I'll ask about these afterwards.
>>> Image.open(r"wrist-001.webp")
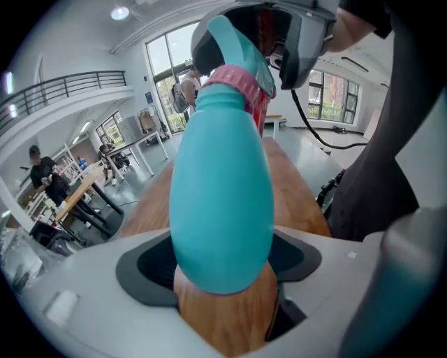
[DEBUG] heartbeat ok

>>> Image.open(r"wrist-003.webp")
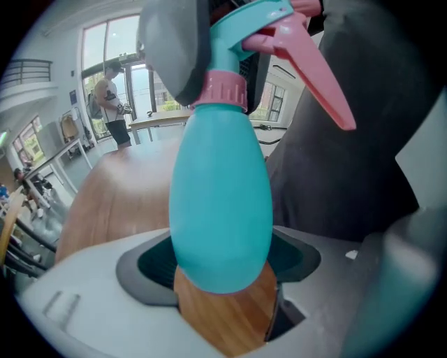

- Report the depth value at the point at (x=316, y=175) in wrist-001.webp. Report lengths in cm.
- Roughly 138 centimeters.
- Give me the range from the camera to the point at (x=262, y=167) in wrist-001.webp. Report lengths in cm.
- About 7 centimeters.
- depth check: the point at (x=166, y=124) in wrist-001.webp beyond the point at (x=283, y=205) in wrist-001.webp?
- Yep.
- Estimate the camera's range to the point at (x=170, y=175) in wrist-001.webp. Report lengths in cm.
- About 45 centimeters from the camera.
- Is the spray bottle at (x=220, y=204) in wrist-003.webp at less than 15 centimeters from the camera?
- Yep.
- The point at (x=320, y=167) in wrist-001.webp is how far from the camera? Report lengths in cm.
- Roughly 150 centimeters.
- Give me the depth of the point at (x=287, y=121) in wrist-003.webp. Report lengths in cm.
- 443 centimeters, roughly.
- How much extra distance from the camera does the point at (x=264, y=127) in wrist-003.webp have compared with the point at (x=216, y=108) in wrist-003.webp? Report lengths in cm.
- It's 397 centimeters farther away.
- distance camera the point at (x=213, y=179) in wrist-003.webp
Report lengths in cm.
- Its depth is about 6 centimeters.
